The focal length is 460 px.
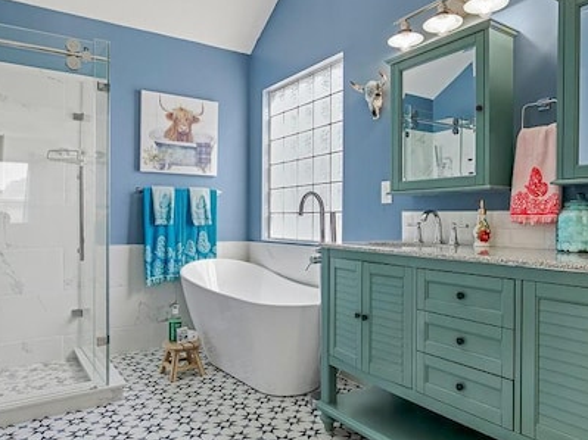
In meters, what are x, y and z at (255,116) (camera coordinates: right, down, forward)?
(-0.35, -0.94, 4.14)

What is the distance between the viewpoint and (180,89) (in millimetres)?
3873

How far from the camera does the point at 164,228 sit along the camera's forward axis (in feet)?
12.1

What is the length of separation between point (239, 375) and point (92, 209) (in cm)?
158

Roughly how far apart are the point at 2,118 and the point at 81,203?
0.76 metres

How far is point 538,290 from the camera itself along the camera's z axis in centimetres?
142

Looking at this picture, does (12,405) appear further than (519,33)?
Yes

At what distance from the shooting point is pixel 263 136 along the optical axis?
407 cm

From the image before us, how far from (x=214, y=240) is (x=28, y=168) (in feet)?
4.82

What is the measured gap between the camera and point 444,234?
2.40 m

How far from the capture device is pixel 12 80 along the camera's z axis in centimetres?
312

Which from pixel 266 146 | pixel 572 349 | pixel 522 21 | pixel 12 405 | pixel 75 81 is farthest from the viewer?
pixel 266 146

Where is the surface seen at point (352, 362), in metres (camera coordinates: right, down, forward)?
(0.28, 0.67, 2.15)

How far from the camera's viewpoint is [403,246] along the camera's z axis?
7.29 ft

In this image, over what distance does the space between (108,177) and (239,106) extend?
1433 millimetres

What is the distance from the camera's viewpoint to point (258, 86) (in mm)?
4097

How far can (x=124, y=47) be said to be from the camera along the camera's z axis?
363 cm

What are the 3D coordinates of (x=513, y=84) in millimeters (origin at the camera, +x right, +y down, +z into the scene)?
(995, -615, 2051)

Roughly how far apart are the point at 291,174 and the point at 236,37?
1327mm

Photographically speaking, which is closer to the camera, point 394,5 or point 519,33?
point 519,33

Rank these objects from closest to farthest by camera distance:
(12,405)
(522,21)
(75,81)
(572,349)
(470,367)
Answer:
(572,349) < (470,367) < (522,21) < (12,405) < (75,81)

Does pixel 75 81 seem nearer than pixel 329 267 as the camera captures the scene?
No

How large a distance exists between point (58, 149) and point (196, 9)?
5.11 ft
